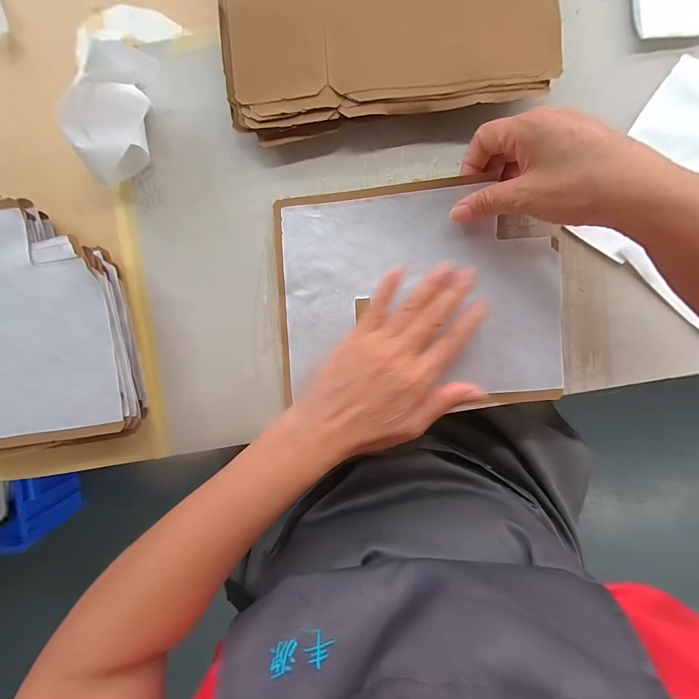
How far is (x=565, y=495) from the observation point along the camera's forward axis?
0.395 meters

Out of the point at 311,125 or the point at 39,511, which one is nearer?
the point at 311,125

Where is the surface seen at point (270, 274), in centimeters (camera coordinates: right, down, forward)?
(-7.1, -6.8, 29.7)

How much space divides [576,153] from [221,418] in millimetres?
324

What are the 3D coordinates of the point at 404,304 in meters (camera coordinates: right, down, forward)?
(0.043, -0.035, 0.256)

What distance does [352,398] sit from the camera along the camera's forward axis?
0.774 feet

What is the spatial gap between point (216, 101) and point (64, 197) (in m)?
0.166

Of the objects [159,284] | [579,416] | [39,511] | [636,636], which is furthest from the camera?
[579,416]

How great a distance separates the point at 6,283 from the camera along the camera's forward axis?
0.269 metres

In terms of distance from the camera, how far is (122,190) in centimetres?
29.4

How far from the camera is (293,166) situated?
29.5 centimetres

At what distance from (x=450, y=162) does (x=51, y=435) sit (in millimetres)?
402

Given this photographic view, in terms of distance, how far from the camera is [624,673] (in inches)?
6.36

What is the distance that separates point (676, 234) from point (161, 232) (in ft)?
1.224

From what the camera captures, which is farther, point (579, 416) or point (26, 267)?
point (579, 416)

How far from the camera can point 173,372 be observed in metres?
0.303

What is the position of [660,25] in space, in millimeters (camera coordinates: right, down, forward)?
(256, -267, 271)

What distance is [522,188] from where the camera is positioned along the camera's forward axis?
0.738 feet

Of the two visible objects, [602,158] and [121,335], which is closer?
[602,158]

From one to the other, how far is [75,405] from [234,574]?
0.803 feet

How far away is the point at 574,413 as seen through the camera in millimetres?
1476

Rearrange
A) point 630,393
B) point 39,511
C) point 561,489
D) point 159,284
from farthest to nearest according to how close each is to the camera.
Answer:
point 630,393, point 39,511, point 561,489, point 159,284

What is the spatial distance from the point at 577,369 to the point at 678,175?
16.1 cm
